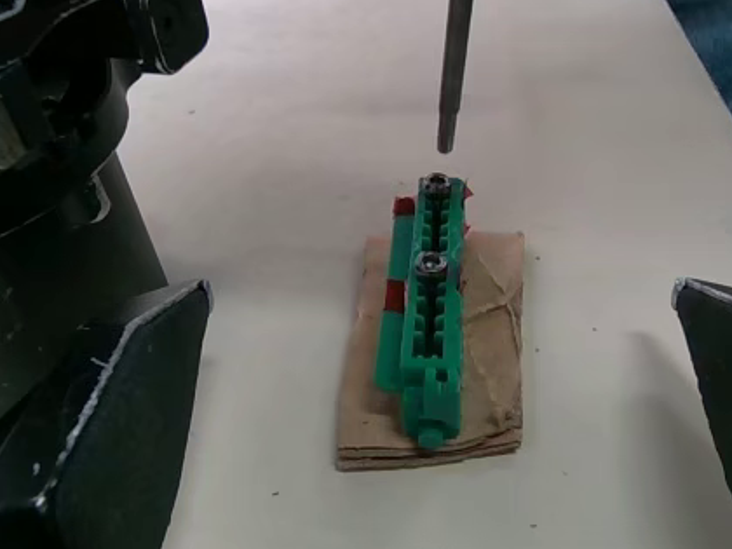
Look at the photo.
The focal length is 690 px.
Q: Which is farther away in this picture, point x=556, y=227 or the small green-topped tan block near x=433, y=351?
[A] the small green-topped tan block near x=433, y=351 [B] point x=556, y=227
A: B
Q: Find the distance between point x=297, y=515 and the camera.
[A] 3.2 centimetres [B] 5.5 centimetres [C] 9.3 centimetres [D] 15.9 centimetres
A: C
Q: What's the range from the camera to point x=9, y=46?
[A] 3.6 centimetres [B] 6.8 centimetres [C] 1.9 centimetres
A: B
Q: Could you check if point x=323, y=405 is closer to the camera than 30 centimetres?
[A] No [B] Yes
A: B
Q: How far does the camera sit from point x=210, y=495?
[A] 18.8 centimetres [B] 9.7 centimetres [C] 36.7 centimetres [D] 5.0 centimetres
A: B
Q: How far back from the lens is point x=321, y=68?
[A] 142.6 centimetres [B] 71.9 centimetres [C] 18.2 centimetres [D] 36.2 centimetres
A: C
Q: Quick one: depth of point x=619, y=122?
[A] 10.6 centimetres [B] 15.4 centimetres [C] 22.3 centimetres [D] 7.3 centimetres
A: B
